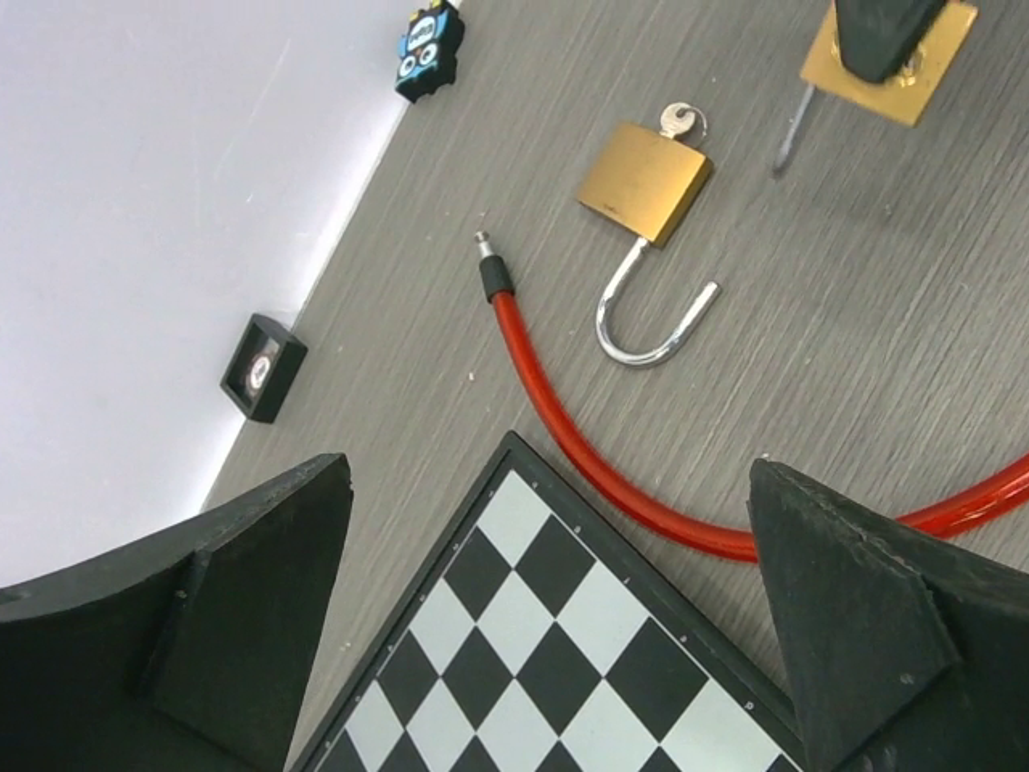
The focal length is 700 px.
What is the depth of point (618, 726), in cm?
29.0
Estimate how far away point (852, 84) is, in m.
0.194
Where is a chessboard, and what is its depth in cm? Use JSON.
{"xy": [549, 666], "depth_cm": 31.7}
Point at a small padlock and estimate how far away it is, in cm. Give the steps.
Pixel: (648, 176)
Endpoints: (619, 222), (691, 106)
Apparent size = √((691 − 619)² + (222 − 106)²) = 137 px
True size ≈ 7.2 cm
Distance from the camera = focal length × true size ÷ apparent size = 700 × 7.2 ÷ 137 = 36.8 cm
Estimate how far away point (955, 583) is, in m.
0.081
